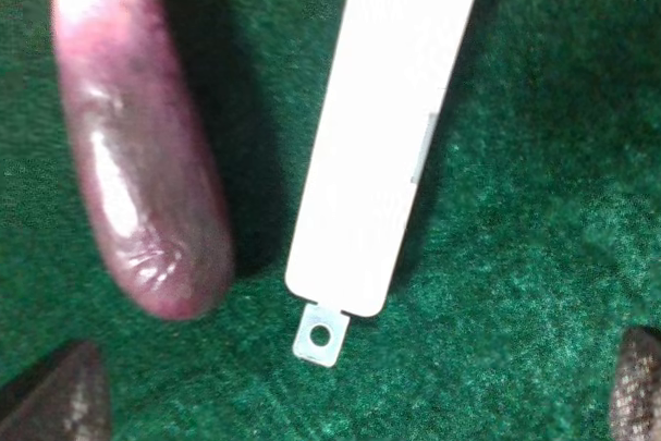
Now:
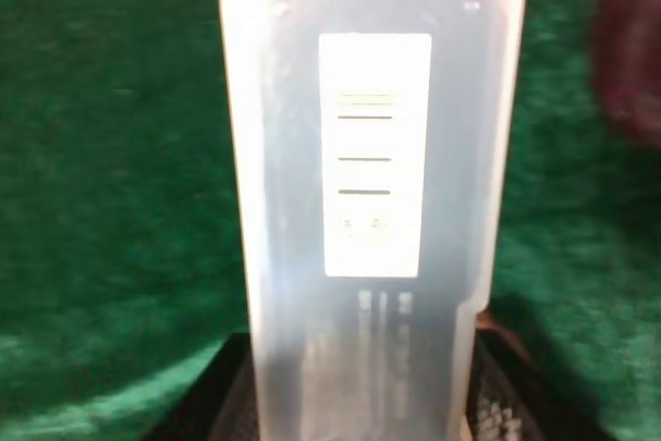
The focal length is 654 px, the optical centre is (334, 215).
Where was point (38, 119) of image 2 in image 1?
out of view
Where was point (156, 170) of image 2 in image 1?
out of view
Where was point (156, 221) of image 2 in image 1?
out of view
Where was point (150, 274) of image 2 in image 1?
out of view
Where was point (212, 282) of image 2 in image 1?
out of view
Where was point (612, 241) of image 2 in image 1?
[265, 386]
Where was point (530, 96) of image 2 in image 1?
hidden
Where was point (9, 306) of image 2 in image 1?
out of view
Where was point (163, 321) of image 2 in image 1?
out of view
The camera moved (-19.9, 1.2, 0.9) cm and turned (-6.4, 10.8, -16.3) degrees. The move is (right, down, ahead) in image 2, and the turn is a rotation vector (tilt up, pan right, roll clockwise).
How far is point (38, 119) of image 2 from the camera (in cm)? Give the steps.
Same point in image 1: out of view, so can't triangulate
Estimated depth ≈ 27.8 cm
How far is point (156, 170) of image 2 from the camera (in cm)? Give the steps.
Same point in image 1: out of view, so can't triangulate
Estimated depth ≈ 27.7 cm
